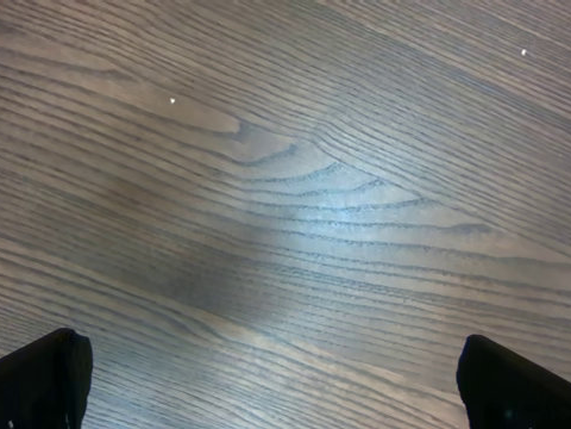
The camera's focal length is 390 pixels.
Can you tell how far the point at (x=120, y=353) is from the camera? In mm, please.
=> Around 243 mm
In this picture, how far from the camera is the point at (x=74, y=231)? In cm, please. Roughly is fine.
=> Around 24 cm
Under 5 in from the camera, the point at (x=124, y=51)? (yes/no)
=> No
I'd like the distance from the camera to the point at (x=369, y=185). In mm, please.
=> Around 261 mm
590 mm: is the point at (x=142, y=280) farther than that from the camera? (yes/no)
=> No
